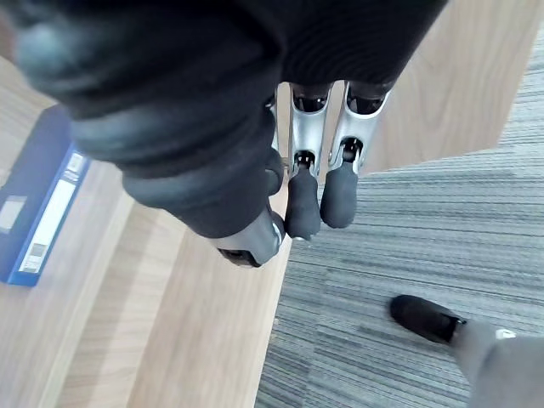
The blue folder at (39, 204) is how far from the camera? Give it in centimetres. Round it. Say it as you would aloud. Thirty-one centimetres
Is point (506, 232) more than 32 centimetres from where the picture was taken? Yes
which is deeper point (219, 99) or point (16, 144) Point (16, 144)
Which sits closer to the camera, point (176, 338) or point (443, 238), in this frame? Point (443, 238)
depth of point (331, 249)
Give it in centimetres. Round it. Say it as you would aloud. Sixty-six centimetres
Along the viewing direction, how far away is point (337, 263)? Give it in centimetres. Round it. Say it as you would aloud. Sixty-three centimetres
How far off is point (16, 144) from the blue folder at (39, 204)? Give it in centimetres. Round it. Say it as you would aloud. Twenty-eight centimetres
